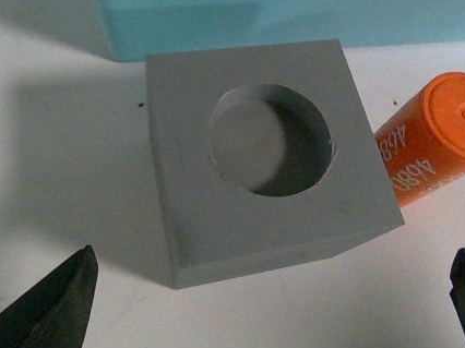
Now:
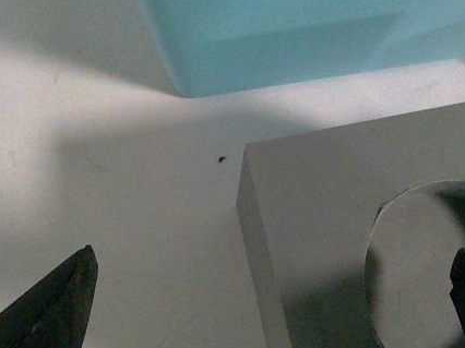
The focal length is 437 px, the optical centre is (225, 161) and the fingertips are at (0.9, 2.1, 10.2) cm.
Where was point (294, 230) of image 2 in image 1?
[170, 102]
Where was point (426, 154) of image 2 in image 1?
[252, 68]
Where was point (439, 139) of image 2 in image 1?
[260, 61]
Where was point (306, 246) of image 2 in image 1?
[176, 110]
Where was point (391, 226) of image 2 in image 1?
[234, 113]
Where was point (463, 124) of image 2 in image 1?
[276, 55]
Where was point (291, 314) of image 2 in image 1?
[165, 147]
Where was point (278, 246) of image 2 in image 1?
[160, 110]
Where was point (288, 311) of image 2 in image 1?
[163, 145]
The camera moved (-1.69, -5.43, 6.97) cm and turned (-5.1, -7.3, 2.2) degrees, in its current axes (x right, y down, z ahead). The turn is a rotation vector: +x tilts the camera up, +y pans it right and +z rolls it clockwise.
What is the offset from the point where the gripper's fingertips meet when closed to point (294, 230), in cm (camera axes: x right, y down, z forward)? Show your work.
Match in image 1: (170, 102)
Lens distortion: small
Corrected for the turn = (170, 102) rotated by (5.1, 7.3, -2.2) degrees = (223, 64)
Disparity in y = 64 - 230 = -166 px
Pixels from centre = 64 - 161 = -97 px
Depth = (focal length * move down - pixels from centre * move ahead) / disparity = (437 * (-5.43) - (-97) * 6.97) / (-166) = (-2372.91 - (-676.09)) / (-166) = -1696.82 / (-166) = 10.2 cm
Right of the camera = (x - centre x) * depth / focal length = (294 - 225) * 10.2 / 437 = 1.6 cm
Down from the camera = (y - centre y) * depth / focal length = (230 - 161) * 10.2 / 437 = 1.6 cm
Offset = (right, down, depth) - fingertips = (1.6, 1.6, 10.2) - (0.9, 2.1, 10.2) = (0.7, -0.5, 0.0) cm
Between the fingers? yes
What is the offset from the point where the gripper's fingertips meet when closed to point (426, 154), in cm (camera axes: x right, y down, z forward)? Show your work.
Match in image 1: (252, 68)
Lens distortion: small
Corrected for the turn = (252, 68) rotated by (5.1, 7.3, -2.2) degrees = (305, 22)
Disparity in y = 22 - 154 = -132 px
Pixels from centre = 22 - 161 = -139 px
Depth = (focal length * move down - pixels from centre * move ahead) / disparity = (437 * (-5.43) - (-139) * 6.97) / (-132) = (-2372.91 - (-968.83)) / (-132) = -1404.08 / (-132) = 10.6 cm
Right of the camera = (x - centre x) * depth / focal length = (426 - 225) * 10.6 / 437 = 4.9 cm
Down from the camera = (y - centre y) * depth / focal length = (154 - 161) * 10.6 / 437 = -0.2 cm
Offset = (right, down, depth) - fingertips = (4.9, -0.2, 10.6) - (0.9, 2.1, 10.2) = (4.0, -2.3, 0.4) cm
Between the fingers? no
